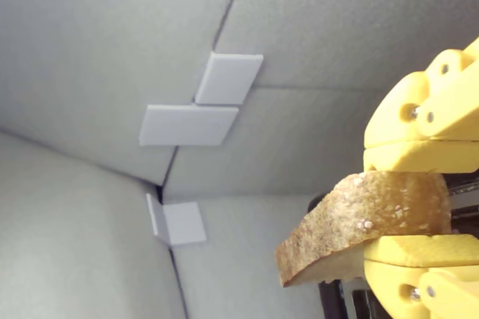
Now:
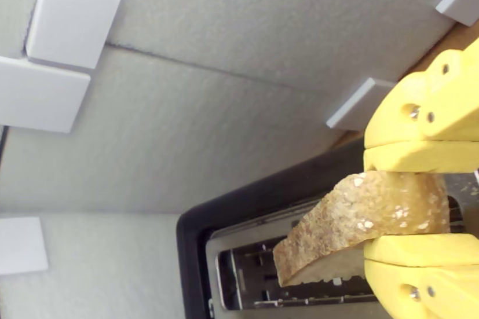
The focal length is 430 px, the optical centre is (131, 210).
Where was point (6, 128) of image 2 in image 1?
[177, 147]
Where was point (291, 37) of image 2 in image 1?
[403, 58]
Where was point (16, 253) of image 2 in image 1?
[183, 230]
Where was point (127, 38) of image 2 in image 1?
[267, 80]
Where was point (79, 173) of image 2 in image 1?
[227, 170]
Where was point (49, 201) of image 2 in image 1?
[204, 190]
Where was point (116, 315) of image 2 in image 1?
[259, 275]
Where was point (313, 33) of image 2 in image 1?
[423, 53]
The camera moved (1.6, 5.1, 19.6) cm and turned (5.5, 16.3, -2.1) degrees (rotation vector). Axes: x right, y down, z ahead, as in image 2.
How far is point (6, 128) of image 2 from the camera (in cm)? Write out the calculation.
Same point in image 1: (177, 147)
Lens distortion: small
Corrected for the turn = (177, 147) rotated by (-5.5, -16.3, 2.1) degrees = (55, 188)
Disparity in y = 188 - 128 = 60 px
Pixels from centre = 188 - 210 = -22 px
Depth = (focal length × move down - pixels from centre × move ahead) / disparity = (430 × 5.1 - (-22) × 19.6) / 60 = (2193 - (-431.2)) / 60 = 2624.2 / 60 = 43.7 cm
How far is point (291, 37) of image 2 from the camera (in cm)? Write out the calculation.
Same point in image 1: (403, 58)
Lens distortion: small
Corrected for the turn = (403, 58) rotated by (-5.5, -16.3, 2.1) degrees = (254, 125)
Disparity in y = 125 - 37 = 88 px
Pixels from centre = 125 - 210 = -85 px
Depth = (focal length × move down - pixels from centre × move ahead) / disparity = (430 × 5.1 - (-85) × 19.6) / 88 = (2193 - (-1666)) / 88 = 3859 / 88 = 43.9 cm
